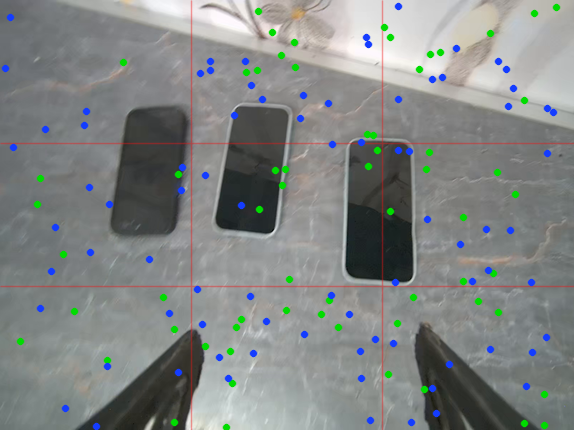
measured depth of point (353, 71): 0.306 meters
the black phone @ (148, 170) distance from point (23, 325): 0.203 meters
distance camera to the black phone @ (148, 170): 0.301 meters
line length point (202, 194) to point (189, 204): 0.019 meters
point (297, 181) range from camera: 0.284 meters
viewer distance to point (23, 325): 0.294 meters
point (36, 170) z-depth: 0.332 meters
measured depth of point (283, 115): 0.291 meters
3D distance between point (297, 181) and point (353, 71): 0.158 meters
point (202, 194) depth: 0.296 meters
